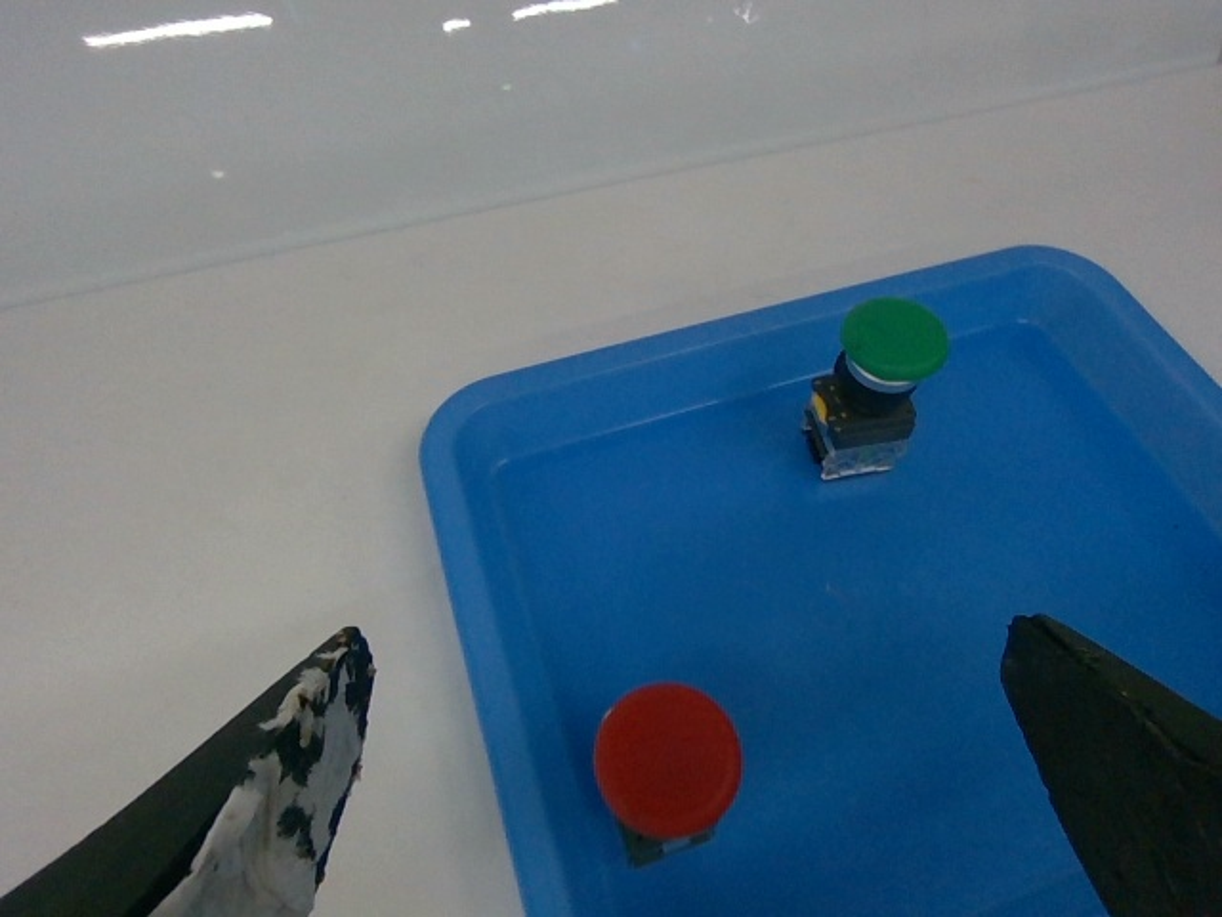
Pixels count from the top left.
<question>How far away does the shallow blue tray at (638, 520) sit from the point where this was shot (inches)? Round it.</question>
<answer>13 inches.</answer>
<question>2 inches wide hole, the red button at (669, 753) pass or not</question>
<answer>Yep.</answer>
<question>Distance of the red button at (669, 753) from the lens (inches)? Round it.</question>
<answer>8 inches.</answer>
